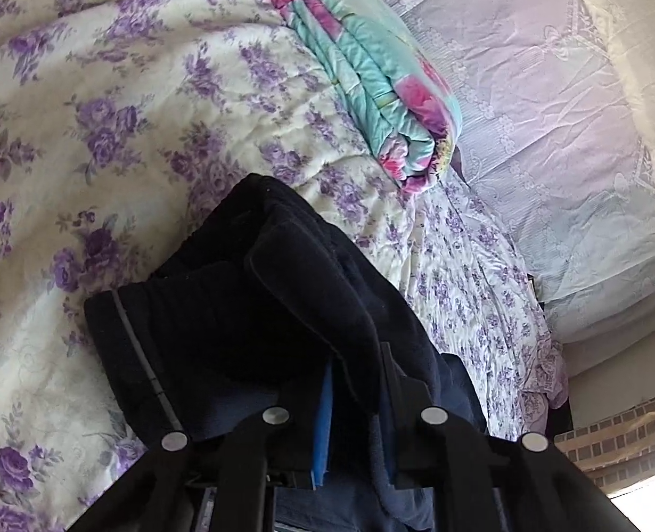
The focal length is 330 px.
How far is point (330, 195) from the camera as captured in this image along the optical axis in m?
0.302

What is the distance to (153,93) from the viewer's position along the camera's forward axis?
15.9 cm

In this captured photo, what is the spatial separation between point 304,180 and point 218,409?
21.6 centimetres

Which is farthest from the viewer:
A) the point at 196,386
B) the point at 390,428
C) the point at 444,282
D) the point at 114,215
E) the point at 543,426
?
the point at 543,426

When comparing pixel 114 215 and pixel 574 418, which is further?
pixel 574 418

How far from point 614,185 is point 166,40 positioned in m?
1.033

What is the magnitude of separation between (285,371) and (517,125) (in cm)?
85.8

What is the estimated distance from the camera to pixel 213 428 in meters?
0.101

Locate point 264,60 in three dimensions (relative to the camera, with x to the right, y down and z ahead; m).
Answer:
(-0.068, -0.208, 0.282)

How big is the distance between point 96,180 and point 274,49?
27.6cm

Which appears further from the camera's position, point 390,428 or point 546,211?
point 546,211

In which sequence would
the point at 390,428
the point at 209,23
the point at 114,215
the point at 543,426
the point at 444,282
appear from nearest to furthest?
the point at 390,428 → the point at 114,215 → the point at 209,23 → the point at 444,282 → the point at 543,426

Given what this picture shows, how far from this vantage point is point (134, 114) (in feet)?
0.480

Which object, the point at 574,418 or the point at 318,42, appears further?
the point at 574,418

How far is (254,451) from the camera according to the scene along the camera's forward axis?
0.064 m

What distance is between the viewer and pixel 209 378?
10.6cm

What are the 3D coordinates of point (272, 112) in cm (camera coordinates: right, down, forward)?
(-5.1, -13.8, 27.2)

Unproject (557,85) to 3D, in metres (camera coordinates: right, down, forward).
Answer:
(0.564, -0.463, 0.579)

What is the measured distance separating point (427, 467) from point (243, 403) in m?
0.070

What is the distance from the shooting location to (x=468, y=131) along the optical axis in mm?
751

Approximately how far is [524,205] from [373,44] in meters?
0.643

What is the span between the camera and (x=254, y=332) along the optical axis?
0.383 feet

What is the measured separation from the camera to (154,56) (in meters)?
0.160
